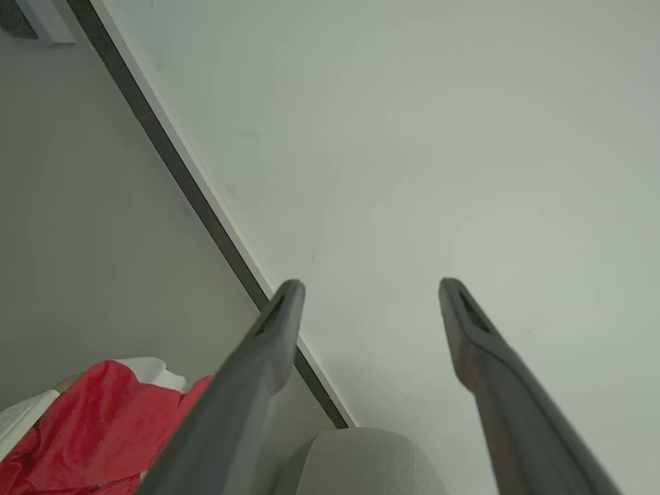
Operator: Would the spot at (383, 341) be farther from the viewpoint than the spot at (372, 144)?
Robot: yes
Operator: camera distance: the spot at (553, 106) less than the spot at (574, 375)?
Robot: yes
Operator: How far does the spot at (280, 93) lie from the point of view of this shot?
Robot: about 24.1in
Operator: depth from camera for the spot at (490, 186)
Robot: about 23.5in
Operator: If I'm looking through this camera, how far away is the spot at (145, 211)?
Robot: about 25.7in
